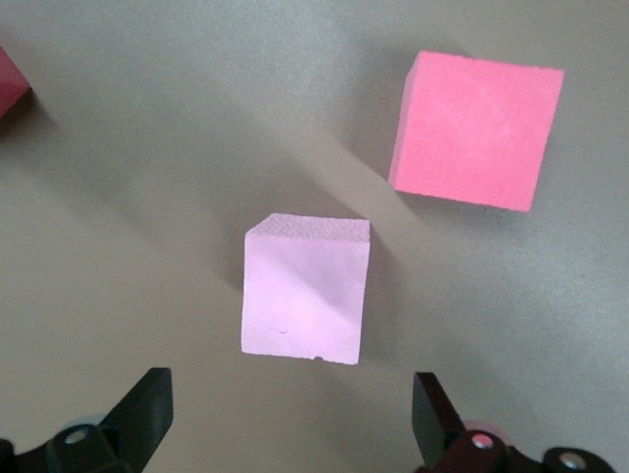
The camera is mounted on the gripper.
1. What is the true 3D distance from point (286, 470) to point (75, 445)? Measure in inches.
8.8 in.
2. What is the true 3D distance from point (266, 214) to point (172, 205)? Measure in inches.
2.4 in.
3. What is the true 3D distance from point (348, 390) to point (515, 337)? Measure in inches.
4.4 in.
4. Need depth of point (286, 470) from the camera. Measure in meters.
0.290 m.
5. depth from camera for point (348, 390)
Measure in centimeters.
27.2 cm.
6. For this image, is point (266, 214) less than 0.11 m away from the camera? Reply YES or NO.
NO.
